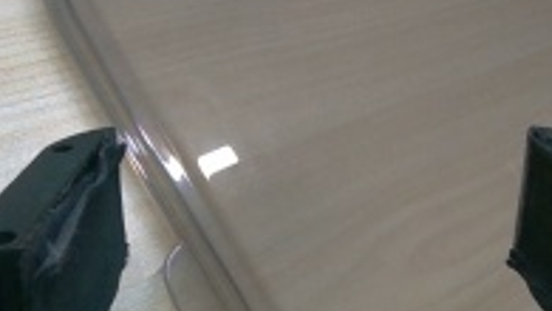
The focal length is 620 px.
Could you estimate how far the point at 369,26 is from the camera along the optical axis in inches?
8.22

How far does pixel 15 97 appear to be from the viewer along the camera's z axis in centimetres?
13.9

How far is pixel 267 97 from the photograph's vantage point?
0.567ft

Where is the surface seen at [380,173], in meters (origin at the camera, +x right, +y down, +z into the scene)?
(0.030, 0.005, 0.179)

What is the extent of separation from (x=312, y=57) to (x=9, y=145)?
9.3 centimetres

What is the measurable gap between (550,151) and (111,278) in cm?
6.8

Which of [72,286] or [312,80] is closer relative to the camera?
[72,286]

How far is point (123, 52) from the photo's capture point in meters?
0.157

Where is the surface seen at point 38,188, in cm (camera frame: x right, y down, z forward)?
(-3.0, 0.4, 7.6)

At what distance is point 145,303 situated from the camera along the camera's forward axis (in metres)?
0.131

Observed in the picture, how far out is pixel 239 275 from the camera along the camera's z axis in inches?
5.66

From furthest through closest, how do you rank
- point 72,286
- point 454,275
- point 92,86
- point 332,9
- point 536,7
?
point 536,7 > point 332,9 > point 454,275 > point 92,86 > point 72,286

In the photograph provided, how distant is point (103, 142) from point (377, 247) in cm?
9.5

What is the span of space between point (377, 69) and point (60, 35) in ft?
0.327

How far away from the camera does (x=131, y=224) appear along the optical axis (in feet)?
0.452

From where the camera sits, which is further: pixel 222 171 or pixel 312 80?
pixel 312 80

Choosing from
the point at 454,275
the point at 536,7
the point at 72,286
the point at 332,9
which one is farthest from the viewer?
the point at 536,7

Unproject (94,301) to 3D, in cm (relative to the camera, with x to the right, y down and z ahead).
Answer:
(-2.5, 2.0, 8.6)

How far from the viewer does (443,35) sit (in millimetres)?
226

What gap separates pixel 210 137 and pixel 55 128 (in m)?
0.038

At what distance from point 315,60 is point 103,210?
113mm

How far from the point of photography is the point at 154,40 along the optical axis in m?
0.164

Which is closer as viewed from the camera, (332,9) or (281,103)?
(281,103)
